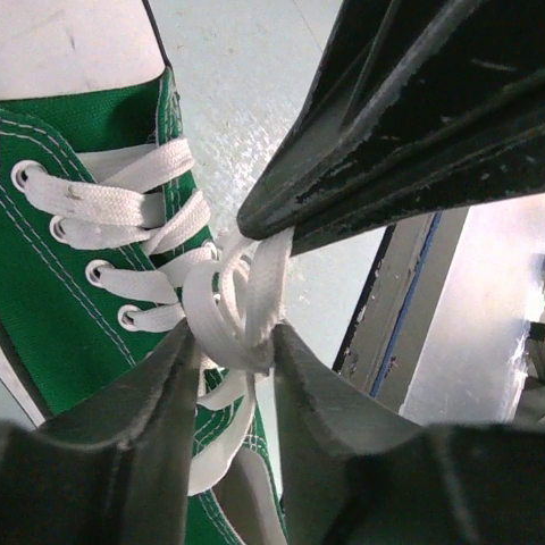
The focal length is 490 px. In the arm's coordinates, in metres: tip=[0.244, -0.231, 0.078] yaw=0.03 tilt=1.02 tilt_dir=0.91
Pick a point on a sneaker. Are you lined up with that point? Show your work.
Sneaker: at (26, 97)
Spot straight below the gripper: (108, 296)
Gap right in the picture ~ -0.045 m
Gap up in the picture ~ 0.066 m
Picture right, in the arm's axes = (cos(yaw), sin(yaw)) = (cos(0.03), sin(0.03)) = (1.000, 0.030)
Picture up, in the arm's axes = (-sin(yaw), cos(yaw)) = (-0.030, 1.000)
Move = gap right * picture right + gap up * picture up = -0.045 * (1.000, 0.030) + 0.066 * (-0.030, 1.000) = (-0.047, 0.065) m
Goal = tip + move = (0.244, -0.231) + (-0.047, 0.065) = (0.197, -0.166) m
Length of the move = sqrt((-0.047)**2 + 0.065**2) = 0.080 m
Lined up (within 0.02 m)? 0.080 >= 0.02, so no
